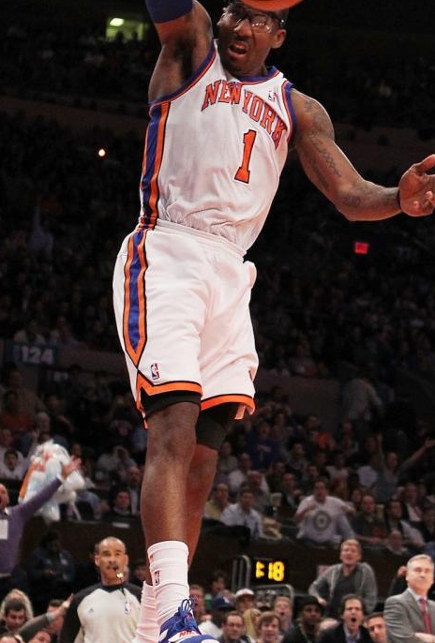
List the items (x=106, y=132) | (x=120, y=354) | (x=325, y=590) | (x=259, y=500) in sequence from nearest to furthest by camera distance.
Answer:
(x=325, y=590) < (x=259, y=500) < (x=120, y=354) < (x=106, y=132)

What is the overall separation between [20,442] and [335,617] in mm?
4686

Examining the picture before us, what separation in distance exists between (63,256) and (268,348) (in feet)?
10.9

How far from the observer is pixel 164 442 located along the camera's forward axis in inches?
184

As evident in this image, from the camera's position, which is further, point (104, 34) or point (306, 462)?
point (104, 34)

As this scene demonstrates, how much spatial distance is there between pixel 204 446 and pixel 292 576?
11919 millimetres

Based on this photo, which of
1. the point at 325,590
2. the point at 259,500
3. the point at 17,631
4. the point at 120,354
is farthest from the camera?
the point at 120,354

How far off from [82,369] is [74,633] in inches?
457

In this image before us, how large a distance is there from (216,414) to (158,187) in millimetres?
737

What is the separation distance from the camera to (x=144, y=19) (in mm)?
31637

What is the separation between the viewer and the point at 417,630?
10371mm

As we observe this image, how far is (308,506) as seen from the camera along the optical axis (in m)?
17.2

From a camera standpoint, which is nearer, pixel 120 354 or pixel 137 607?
pixel 137 607

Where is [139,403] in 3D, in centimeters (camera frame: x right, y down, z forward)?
(-24, 25, 480)

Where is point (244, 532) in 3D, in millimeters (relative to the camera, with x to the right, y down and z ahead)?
(274, 2163, 16329)

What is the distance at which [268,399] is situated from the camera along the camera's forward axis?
71.0 ft

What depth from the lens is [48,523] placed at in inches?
611

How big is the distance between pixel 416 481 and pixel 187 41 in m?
16.6

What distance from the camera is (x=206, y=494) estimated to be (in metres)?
4.98

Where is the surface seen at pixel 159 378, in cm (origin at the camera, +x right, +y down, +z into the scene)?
(-17, 17, 471)

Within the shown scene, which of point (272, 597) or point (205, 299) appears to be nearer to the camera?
point (205, 299)

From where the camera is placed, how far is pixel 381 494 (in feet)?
65.4

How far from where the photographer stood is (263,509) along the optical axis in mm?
17388
